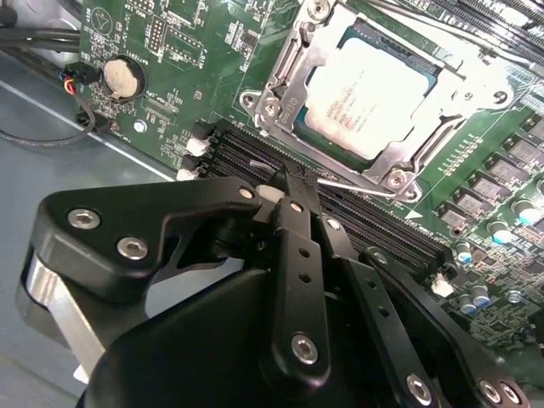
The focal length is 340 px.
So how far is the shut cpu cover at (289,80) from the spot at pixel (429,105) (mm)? 61 millimetres.
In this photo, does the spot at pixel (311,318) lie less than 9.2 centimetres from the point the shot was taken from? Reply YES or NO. YES.
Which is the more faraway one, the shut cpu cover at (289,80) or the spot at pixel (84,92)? The spot at pixel (84,92).
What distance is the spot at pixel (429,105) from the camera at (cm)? 14.0 centimetres.
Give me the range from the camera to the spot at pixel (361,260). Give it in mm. 117 millimetres.
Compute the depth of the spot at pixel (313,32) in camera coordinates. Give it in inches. 5.5 inches.
